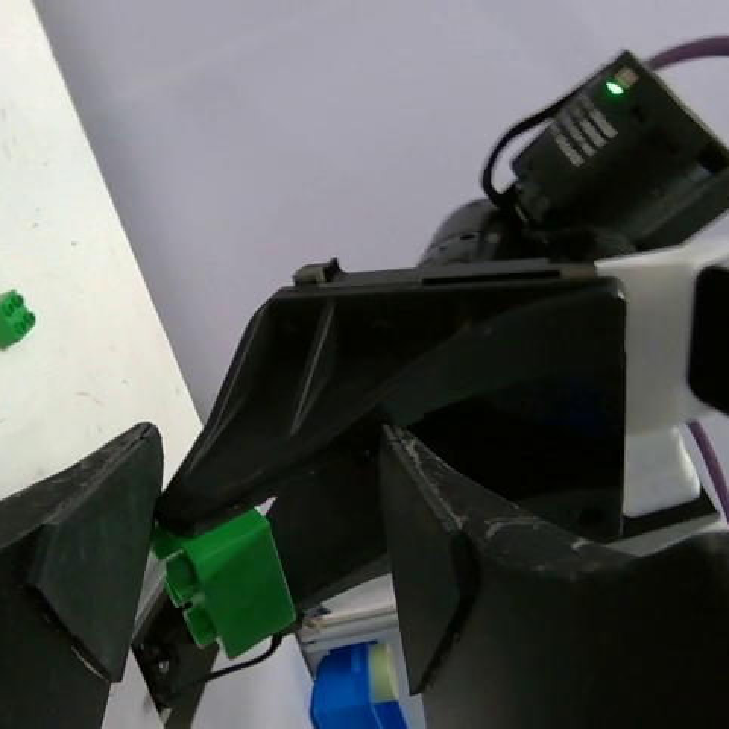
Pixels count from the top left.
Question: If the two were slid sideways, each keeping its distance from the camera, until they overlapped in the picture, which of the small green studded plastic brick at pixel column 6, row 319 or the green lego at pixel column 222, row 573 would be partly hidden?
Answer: the small green studded plastic brick

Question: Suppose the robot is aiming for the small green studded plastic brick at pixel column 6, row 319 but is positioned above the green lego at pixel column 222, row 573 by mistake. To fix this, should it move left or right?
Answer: left

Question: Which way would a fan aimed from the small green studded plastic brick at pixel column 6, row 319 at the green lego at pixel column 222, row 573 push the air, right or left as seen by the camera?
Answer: right

